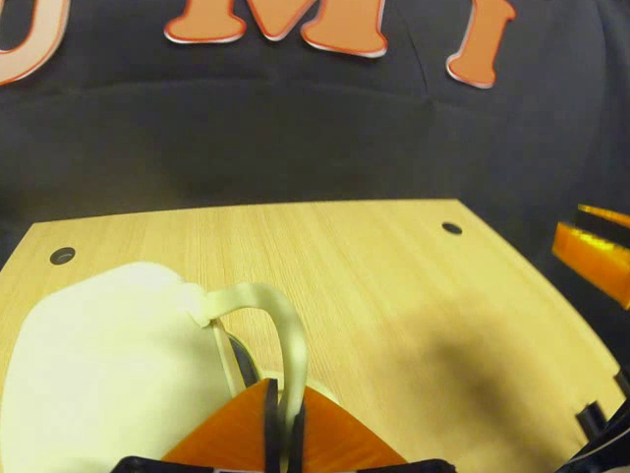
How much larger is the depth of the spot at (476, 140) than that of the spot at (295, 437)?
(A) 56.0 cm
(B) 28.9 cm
A
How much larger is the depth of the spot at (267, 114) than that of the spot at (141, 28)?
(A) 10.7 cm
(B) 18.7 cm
B
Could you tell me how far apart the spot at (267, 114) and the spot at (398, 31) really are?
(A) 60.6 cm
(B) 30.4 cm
B
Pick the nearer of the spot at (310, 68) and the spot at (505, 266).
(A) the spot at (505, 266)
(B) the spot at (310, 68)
B
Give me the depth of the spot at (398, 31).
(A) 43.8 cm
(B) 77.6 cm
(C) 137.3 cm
A
